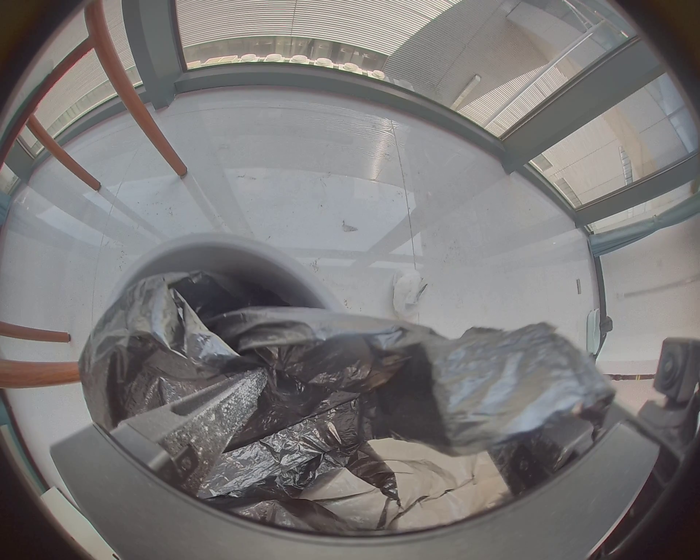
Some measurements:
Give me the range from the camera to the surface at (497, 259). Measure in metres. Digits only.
0.497
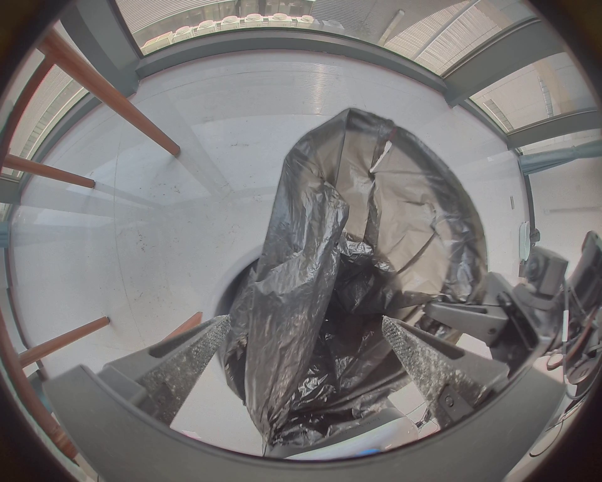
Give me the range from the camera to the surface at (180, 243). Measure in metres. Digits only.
0.321
